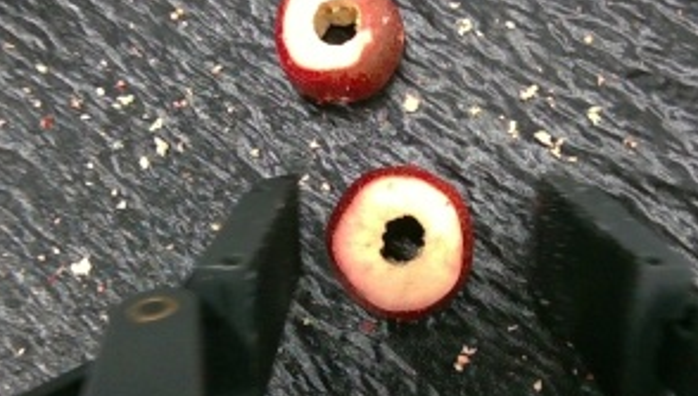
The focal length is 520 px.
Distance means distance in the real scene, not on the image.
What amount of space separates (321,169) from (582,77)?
0.06 metres

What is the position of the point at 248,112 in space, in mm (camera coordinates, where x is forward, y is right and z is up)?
(129, -25, 21)

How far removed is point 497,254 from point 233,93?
75 millimetres

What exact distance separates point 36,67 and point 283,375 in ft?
0.32

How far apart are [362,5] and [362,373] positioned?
0.08 m

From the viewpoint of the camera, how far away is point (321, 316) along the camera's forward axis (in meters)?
0.12

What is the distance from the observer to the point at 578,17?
11.0cm

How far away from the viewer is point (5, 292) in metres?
0.13

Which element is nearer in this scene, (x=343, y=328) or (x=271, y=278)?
(x=271, y=278)

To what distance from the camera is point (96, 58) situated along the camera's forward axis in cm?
13.3

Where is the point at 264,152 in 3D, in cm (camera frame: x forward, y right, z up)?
(12.8, -2.1, 1.1)

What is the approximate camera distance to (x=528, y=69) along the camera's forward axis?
11.4cm

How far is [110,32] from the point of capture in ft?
0.43

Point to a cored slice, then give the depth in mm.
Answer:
[402,243], 105 mm

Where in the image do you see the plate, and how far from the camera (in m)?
(658, 74), 0.105 m

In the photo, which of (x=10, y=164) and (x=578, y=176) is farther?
(x=10, y=164)

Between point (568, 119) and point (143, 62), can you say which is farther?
point (143, 62)

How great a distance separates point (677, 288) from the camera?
0.209 ft

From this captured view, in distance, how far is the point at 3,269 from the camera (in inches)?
5.17
